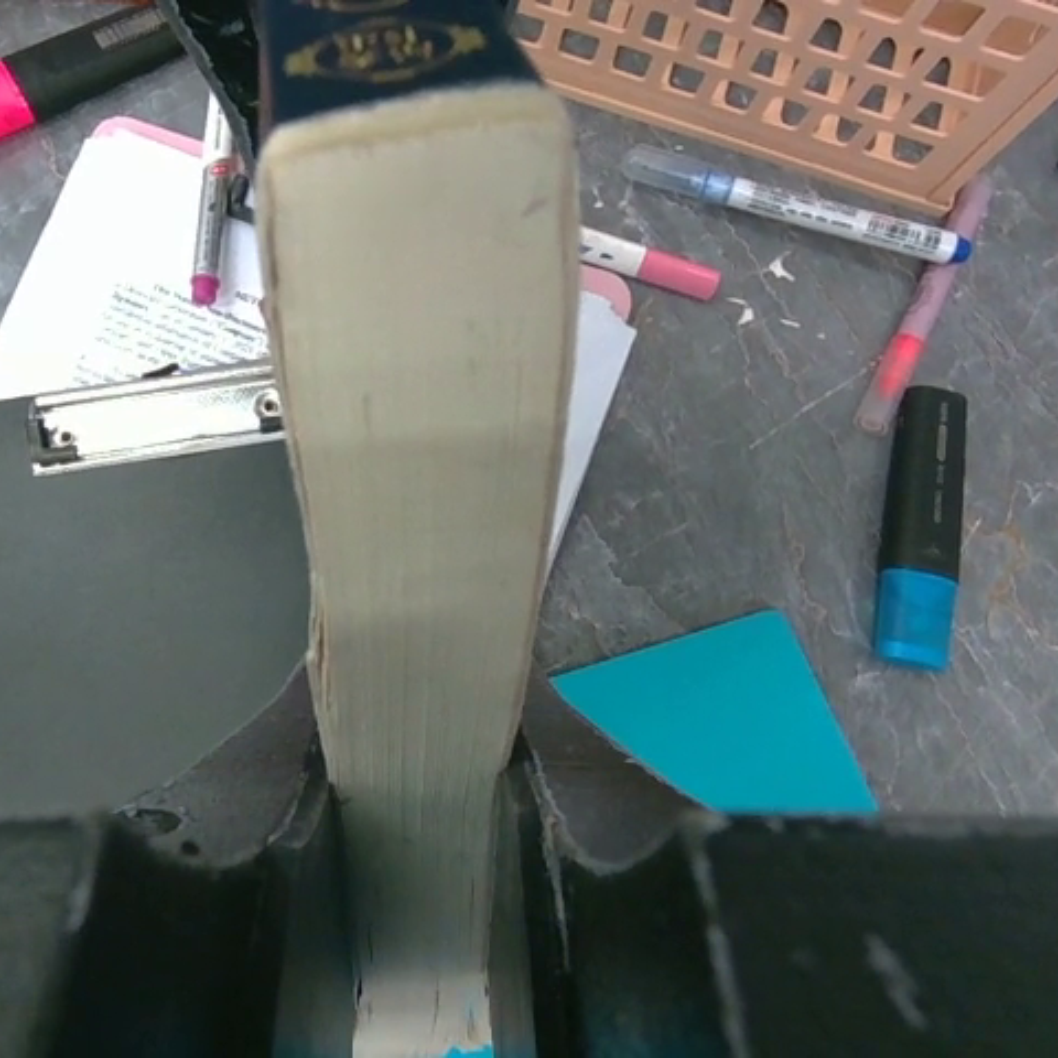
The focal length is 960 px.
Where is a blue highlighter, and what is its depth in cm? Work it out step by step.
Position in the image: (922, 523)
Opposite edges: (910, 665), (933, 386)
Size in the image = sqrt((933 - 910)^2 + (665 - 386)^2) = 280 px
True size: about 10.6 cm
Distance = focal length * true size / size in the image = 960 * 10.6 / 280 = 36.3 cm
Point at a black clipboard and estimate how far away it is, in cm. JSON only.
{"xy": [84, 574], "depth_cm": 32.9}
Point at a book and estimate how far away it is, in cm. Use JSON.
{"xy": [415, 164], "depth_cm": 4.8}
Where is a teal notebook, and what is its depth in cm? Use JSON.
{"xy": [708, 704], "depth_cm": 32.1}
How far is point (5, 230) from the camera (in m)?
0.36
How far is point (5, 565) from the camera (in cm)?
32.8
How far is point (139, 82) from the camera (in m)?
0.37
